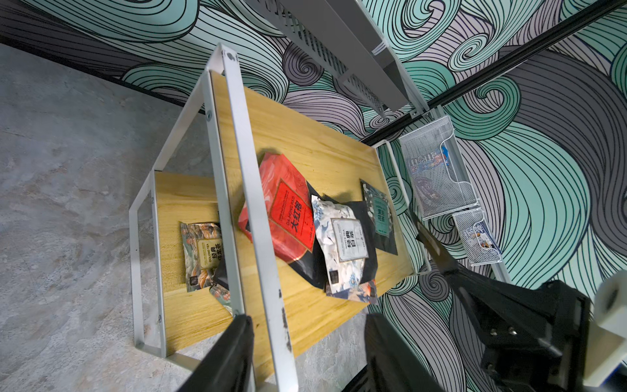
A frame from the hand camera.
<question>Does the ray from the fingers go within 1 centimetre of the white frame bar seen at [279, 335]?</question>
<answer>Nope</answer>
